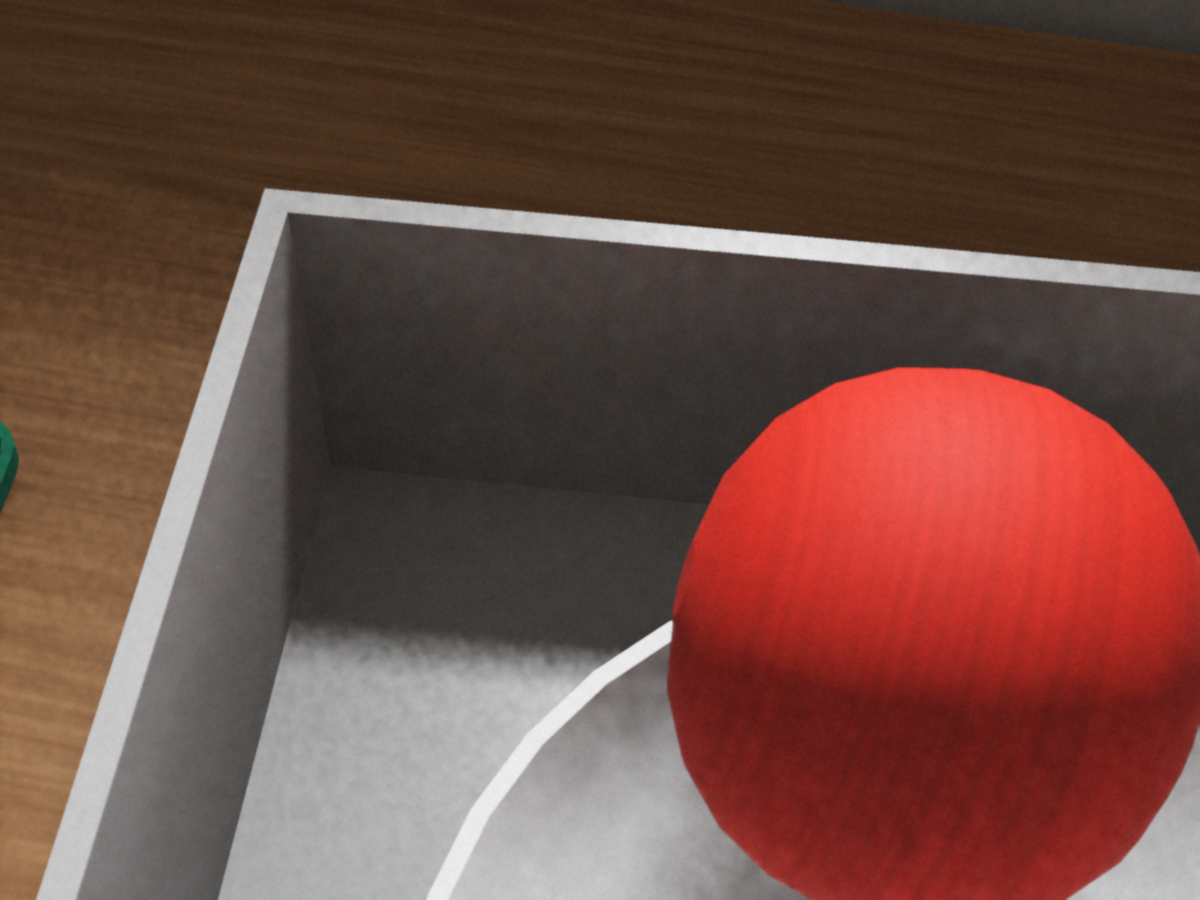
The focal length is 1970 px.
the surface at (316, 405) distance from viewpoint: 15 inches
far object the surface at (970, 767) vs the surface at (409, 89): The surface at (409, 89)
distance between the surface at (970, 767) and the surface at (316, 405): 7 inches
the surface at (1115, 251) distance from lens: 17 inches
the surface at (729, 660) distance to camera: 10 inches
